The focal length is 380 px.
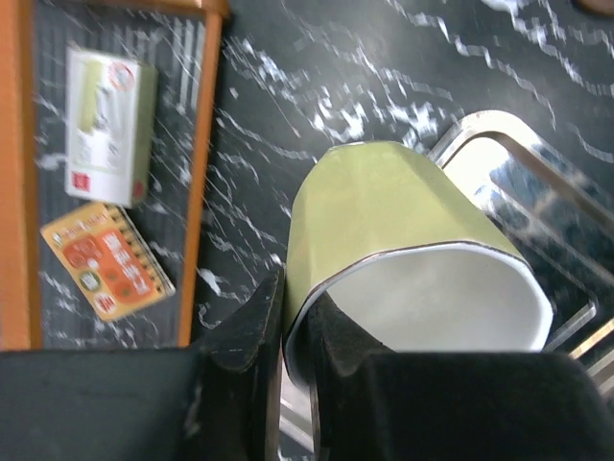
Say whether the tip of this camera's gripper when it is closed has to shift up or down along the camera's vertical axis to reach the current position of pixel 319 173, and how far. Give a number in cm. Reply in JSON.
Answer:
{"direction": "up", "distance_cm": 4.4}

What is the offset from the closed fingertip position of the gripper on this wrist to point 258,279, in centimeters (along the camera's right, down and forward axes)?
(-3.7, 2.5, 20.2)

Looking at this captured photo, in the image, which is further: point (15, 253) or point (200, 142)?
point (200, 142)

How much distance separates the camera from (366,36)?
0.934 feet

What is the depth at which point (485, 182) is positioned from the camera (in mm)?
301

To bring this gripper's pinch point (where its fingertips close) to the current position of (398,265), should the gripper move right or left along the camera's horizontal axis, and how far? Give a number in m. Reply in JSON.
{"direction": "right", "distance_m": 0.046}

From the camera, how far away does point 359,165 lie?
0.150 metres

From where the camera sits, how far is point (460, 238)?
0.335 feet

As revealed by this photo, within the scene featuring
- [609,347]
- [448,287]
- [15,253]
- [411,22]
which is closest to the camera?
[448,287]

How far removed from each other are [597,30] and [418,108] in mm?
130

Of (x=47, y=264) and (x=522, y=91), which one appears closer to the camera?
(x=522, y=91)

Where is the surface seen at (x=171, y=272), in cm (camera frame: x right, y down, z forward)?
(-12.3, 3.7, 36.0)

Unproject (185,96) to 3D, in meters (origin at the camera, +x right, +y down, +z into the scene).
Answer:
(-0.096, -0.114, 0.314)

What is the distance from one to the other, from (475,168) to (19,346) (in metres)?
0.329

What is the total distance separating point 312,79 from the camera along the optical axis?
0.979 feet

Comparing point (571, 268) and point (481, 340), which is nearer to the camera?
point (481, 340)

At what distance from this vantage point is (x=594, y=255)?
0.305 m

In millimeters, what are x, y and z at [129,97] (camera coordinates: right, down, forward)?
(-127, -101, 277)

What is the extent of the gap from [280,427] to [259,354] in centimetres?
2.3

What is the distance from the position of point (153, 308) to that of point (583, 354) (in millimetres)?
400

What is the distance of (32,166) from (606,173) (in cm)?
38.5

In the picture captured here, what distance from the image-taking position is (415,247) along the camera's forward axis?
3.94 inches

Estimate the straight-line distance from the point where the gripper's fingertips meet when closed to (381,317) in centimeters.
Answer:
4.4

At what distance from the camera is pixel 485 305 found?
5.46 inches

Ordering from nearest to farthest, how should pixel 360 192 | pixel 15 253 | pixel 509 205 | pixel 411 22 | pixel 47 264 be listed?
pixel 360 192 → pixel 15 253 → pixel 411 22 → pixel 509 205 → pixel 47 264

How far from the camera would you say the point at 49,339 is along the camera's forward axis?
0.401m

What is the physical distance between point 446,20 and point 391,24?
1.56 inches
